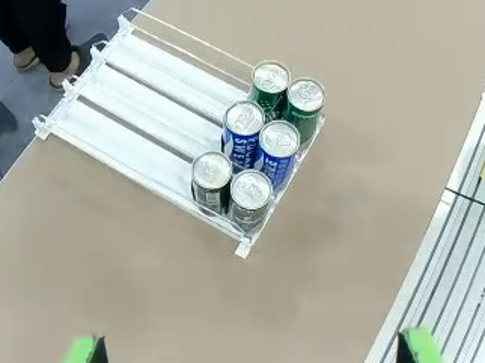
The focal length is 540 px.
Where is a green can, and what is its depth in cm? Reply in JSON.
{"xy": [306, 94], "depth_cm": 70.2}
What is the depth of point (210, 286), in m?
0.740
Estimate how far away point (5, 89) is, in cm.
185.1
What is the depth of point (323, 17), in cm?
92.9
